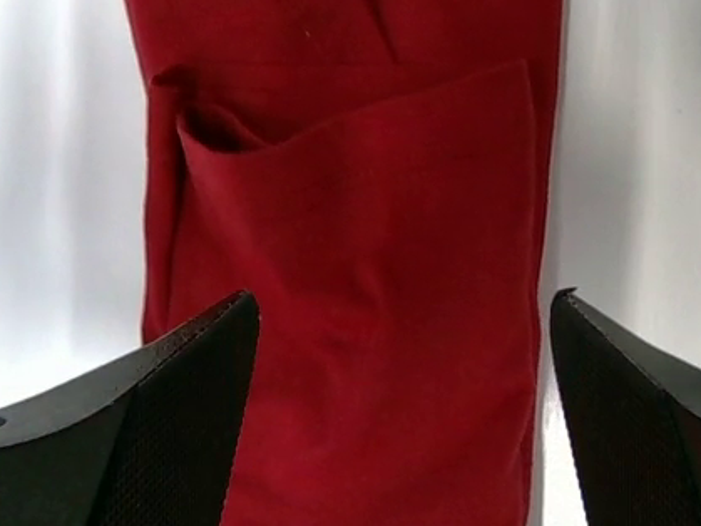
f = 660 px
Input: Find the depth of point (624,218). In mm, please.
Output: around 215 mm
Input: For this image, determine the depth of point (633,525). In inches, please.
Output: around 3.7 in
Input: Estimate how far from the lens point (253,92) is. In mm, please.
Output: around 261 mm
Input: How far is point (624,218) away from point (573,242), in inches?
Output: around 0.8 in
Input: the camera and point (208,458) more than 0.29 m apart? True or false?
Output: false
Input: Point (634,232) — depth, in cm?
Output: around 21.4 cm
